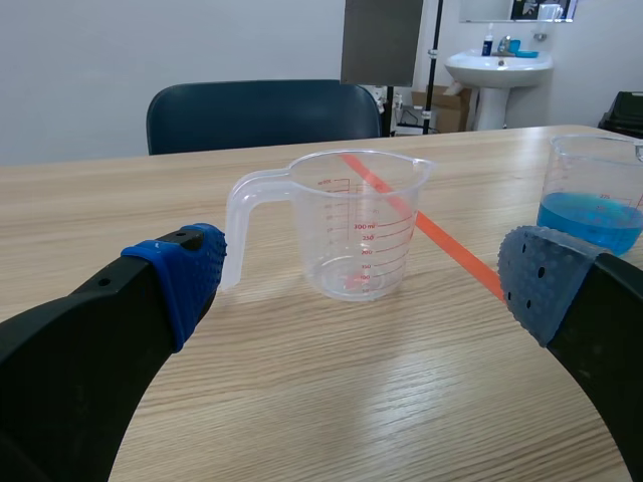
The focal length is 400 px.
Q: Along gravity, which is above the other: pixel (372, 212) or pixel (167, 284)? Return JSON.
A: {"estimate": "pixel (167, 284)"}
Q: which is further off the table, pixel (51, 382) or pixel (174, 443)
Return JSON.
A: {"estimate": "pixel (51, 382)"}
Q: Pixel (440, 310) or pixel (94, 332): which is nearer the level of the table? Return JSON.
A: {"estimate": "pixel (440, 310)"}
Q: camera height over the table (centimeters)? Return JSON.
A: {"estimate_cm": 17.0}
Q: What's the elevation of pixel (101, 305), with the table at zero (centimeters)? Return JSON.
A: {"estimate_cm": 12.4}
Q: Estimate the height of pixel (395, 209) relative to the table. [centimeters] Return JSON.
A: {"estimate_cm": 7.4}
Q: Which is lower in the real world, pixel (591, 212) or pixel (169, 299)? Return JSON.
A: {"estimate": "pixel (591, 212)"}
